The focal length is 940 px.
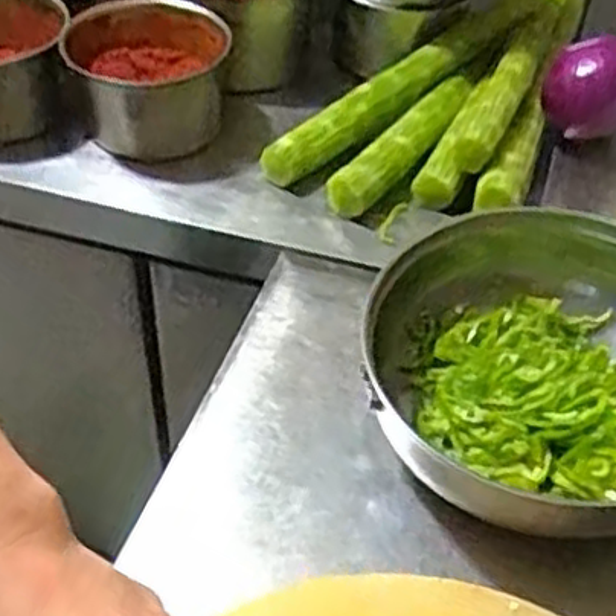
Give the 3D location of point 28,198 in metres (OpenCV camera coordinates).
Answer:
(-0.251, -0.097, 0.868)

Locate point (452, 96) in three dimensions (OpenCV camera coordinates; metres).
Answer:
(0.136, -0.198, 0.905)

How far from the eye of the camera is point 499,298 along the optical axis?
0.721 meters

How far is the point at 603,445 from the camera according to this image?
0.615 m

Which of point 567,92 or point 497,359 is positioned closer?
point 497,359

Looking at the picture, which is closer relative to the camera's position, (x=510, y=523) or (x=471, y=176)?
(x=510, y=523)

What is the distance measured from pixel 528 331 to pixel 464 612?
10.29 inches

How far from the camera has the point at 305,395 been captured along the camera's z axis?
677mm

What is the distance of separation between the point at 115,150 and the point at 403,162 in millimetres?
264

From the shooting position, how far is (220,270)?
850 mm

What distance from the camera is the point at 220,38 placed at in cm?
91.0

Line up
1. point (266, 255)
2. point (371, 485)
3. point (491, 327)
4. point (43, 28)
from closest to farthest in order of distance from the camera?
point (371, 485) < point (491, 327) < point (266, 255) < point (43, 28)

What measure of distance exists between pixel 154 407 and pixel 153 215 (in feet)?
0.854

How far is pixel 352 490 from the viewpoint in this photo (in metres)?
0.609

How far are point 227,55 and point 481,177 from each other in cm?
27.2

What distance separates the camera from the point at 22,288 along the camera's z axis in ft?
3.051

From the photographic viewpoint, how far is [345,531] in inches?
23.38

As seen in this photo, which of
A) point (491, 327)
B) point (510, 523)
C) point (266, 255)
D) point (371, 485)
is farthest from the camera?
point (266, 255)

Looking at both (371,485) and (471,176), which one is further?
(471,176)

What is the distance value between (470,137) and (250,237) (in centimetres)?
20.7

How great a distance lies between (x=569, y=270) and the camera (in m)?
0.705

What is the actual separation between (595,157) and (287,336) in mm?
364

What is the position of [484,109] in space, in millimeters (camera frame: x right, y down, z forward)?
(153, -171, 830)
